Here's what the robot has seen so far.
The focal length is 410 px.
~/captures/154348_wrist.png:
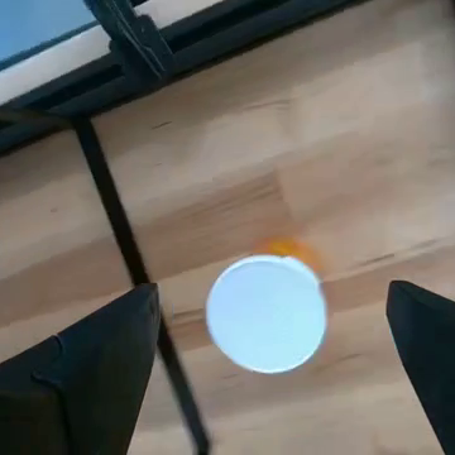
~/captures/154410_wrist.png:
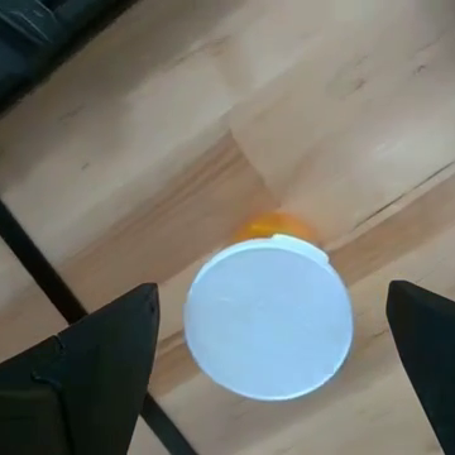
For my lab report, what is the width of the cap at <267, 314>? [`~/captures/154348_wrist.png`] Approximately 4.6 cm
